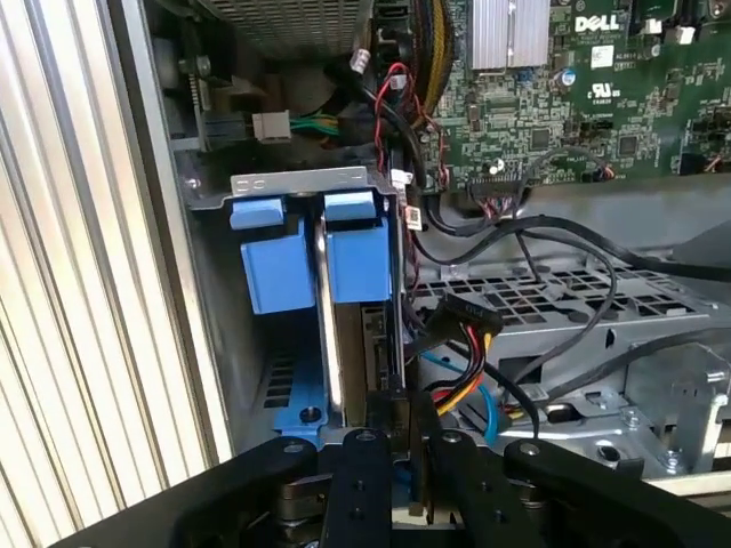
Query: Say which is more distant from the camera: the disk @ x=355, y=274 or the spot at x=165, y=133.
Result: disk @ x=355, y=274
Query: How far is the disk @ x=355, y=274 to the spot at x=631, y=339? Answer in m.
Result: 0.170
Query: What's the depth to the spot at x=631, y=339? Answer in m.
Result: 0.240
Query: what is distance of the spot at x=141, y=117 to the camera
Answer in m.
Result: 0.128
